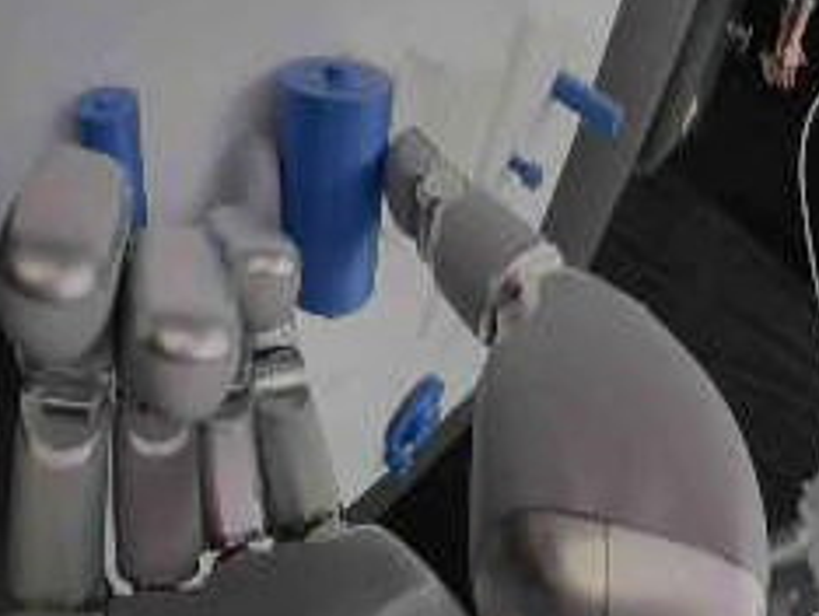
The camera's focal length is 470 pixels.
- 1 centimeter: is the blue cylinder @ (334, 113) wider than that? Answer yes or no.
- yes
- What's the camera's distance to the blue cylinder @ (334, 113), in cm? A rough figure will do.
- Depth: 12 centimeters.
